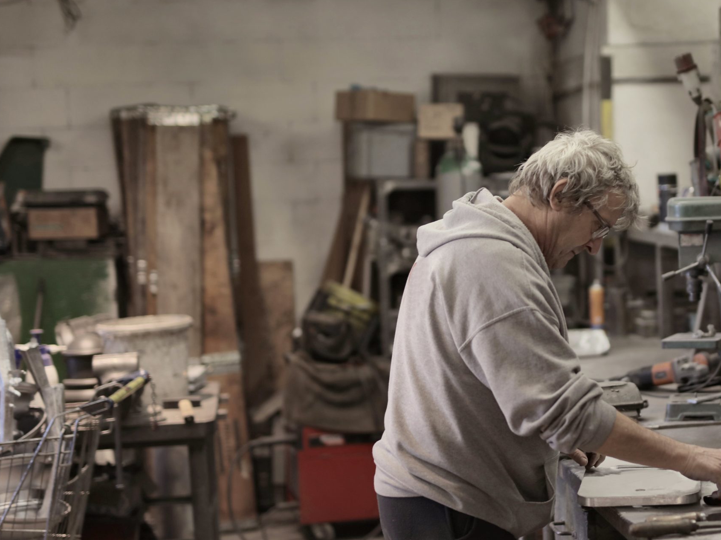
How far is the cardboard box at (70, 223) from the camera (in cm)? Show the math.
Edges: (26, 223), (105, 223)
Real size ~ 36.5 cm
Size in the image = 105 - 26 = 79 px
Focal length ~ 990 px
Depth = focal length * real size / size in the image = 990 * 36.5 / 79 = 457.4 cm
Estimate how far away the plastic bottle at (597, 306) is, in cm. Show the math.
Edges: (596, 279), (597, 328)
Real size ~ 19.9 cm
Size in the image = sqrt((597 - 596)**2 + (328 - 279)**2) = 49 px
Depth = focal length * real size / size in the image = 990 * 19.9 / 49 = 402.1 cm
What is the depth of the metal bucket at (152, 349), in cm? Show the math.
Edges: (95, 325), (191, 325)
Real size ~ 34.1 cm
Size in the image = 191 - 95 = 96 px
Depth = focal length * real size / size in the image = 990 * 34.1 / 96 = 351.7 cm
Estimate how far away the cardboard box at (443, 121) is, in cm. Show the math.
Edges: (417, 114), (463, 114)
Real size ~ 23.6 cm
Size in the image = 463 - 417 = 46 px
Depth = focal length * real size / size in the image = 990 * 23.6 / 46 = 507.9 cm
